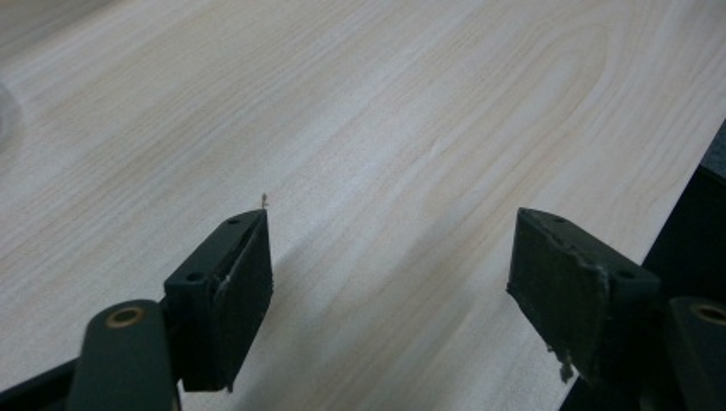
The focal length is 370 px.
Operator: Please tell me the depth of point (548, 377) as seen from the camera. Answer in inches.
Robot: 4.3
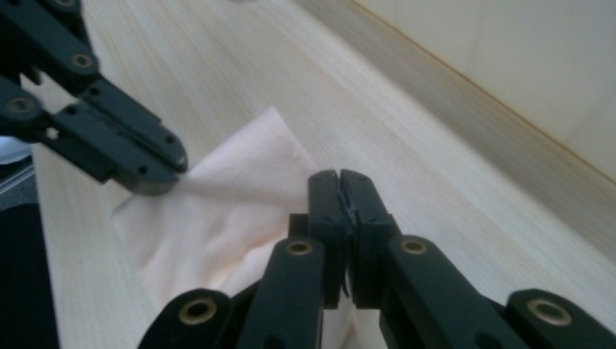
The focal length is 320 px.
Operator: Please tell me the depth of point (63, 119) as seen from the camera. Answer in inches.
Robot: 3.7
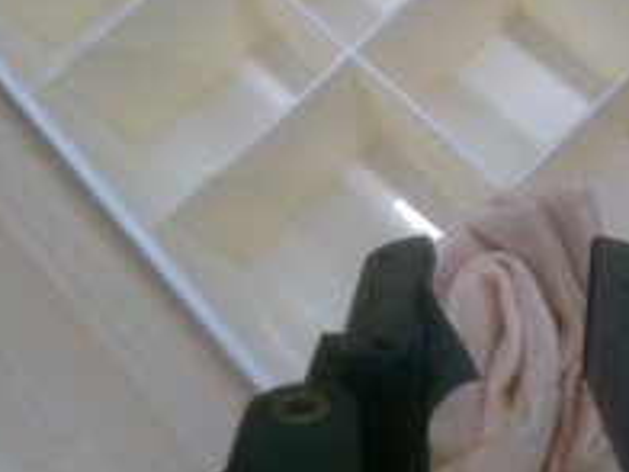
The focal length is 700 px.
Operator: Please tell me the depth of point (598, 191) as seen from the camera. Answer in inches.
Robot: 8.0
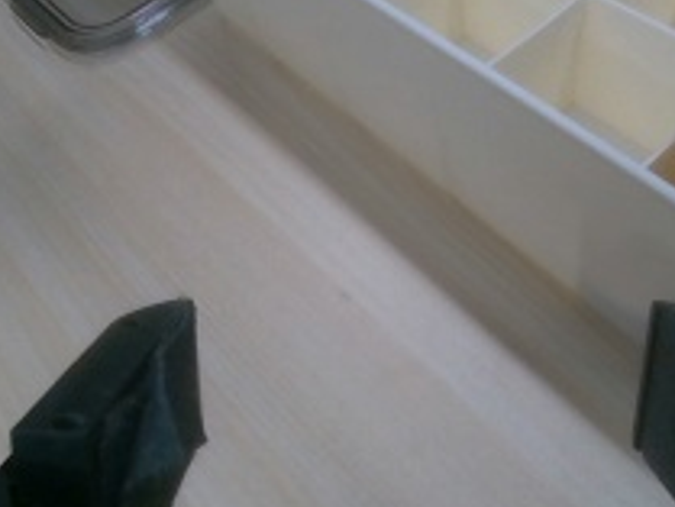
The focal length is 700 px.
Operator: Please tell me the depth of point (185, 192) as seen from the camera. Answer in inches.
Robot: 10.7
